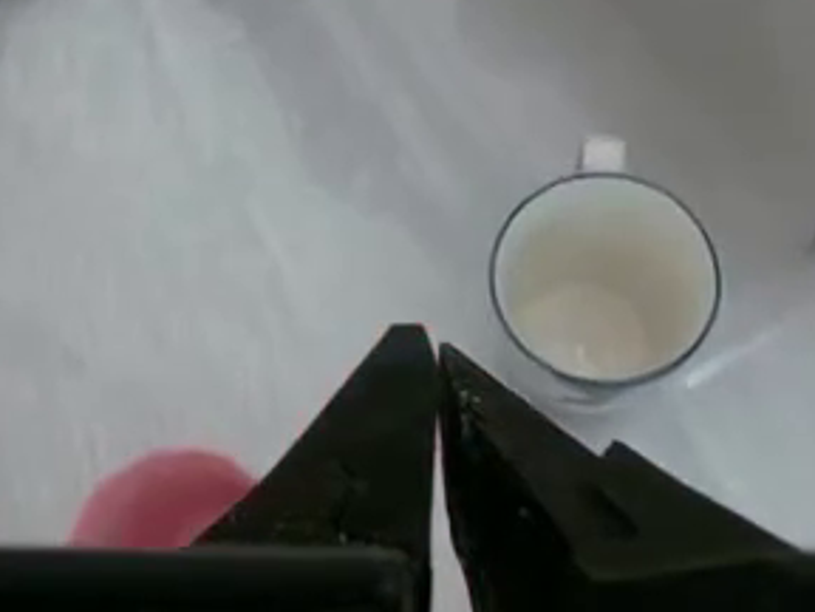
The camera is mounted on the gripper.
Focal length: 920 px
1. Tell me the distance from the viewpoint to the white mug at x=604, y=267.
35.0 cm.
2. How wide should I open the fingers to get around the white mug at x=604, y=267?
8.2 cm.
